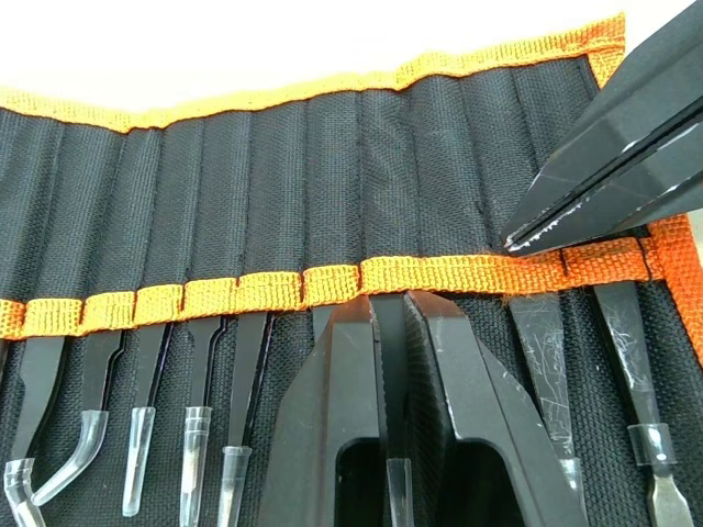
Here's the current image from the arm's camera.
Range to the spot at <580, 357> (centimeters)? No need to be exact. Approximately 9 centimeters.
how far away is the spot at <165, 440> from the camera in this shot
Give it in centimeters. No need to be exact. Approximately 10 centimeters.
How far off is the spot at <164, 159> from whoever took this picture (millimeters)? Approximately 133 millimeters.
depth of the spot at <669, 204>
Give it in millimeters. Approximately 77 millimeters.
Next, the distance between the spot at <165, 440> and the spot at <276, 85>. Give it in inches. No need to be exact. Approximately 4 inches.
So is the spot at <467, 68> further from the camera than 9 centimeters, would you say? Yes.
